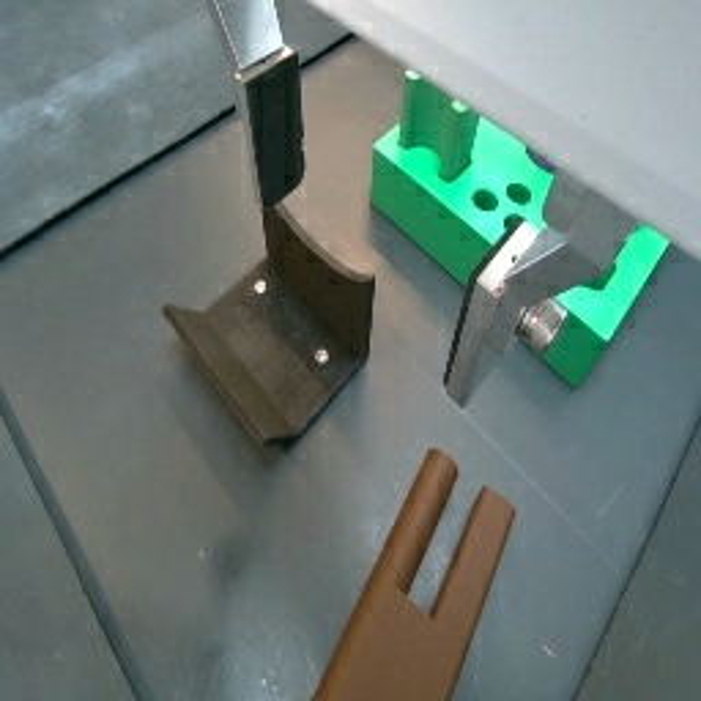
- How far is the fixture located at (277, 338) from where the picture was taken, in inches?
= 13.7
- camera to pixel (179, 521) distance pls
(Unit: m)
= 0.288
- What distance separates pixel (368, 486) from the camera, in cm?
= 30.1
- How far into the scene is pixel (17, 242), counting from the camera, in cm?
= 39.6
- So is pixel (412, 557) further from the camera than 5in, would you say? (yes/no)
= yes
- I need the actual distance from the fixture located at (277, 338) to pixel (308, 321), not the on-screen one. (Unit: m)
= 0.027
